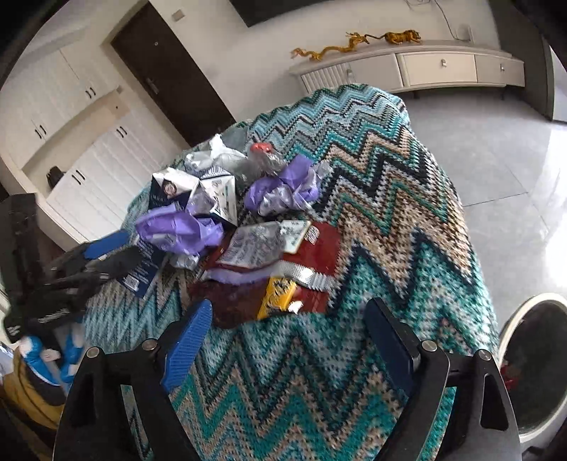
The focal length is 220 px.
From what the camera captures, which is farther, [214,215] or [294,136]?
[294,136]

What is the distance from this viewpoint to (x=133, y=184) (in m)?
1.744

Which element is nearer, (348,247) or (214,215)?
(348,247)

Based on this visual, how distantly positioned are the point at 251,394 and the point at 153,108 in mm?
2863

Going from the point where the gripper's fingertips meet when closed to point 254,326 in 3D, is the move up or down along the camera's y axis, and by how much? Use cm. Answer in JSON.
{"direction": "down", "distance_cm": 1.9}

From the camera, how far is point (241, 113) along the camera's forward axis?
1494 millimetres

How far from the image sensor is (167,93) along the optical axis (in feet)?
5.814

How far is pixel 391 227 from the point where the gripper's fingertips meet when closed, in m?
0.082

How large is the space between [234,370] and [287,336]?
0.044 m

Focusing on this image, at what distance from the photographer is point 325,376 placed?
100mm

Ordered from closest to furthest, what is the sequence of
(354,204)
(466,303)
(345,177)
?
1. (466,303)
2. (354,204)
3. (345,177)

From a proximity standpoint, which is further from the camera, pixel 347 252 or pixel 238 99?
pixel 238 99

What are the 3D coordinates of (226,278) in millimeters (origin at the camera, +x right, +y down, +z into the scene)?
(-43, 27, 149)

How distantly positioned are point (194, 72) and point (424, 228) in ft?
8.181

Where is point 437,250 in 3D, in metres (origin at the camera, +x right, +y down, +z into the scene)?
(0.090, 0.005, 0.109)

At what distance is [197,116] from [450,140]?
2.422m

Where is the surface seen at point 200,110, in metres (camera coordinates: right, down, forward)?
(-0.979, -1.462, 1.983)

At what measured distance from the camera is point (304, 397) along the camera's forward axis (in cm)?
9.6

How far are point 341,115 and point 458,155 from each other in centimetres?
82.5

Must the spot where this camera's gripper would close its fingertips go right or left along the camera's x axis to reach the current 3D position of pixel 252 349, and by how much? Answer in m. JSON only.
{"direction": "left", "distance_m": 0.024}

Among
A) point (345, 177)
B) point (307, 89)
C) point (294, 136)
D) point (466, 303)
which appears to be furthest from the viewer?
point (307, 89)

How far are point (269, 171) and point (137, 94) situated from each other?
2.739 m

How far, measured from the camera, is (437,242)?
111mm

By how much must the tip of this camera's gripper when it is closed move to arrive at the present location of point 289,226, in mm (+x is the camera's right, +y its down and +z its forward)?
(0, -46, 12)

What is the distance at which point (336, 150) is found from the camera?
20.9 cm

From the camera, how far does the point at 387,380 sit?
8.4 cm

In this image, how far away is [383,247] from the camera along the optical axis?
0.419 ft
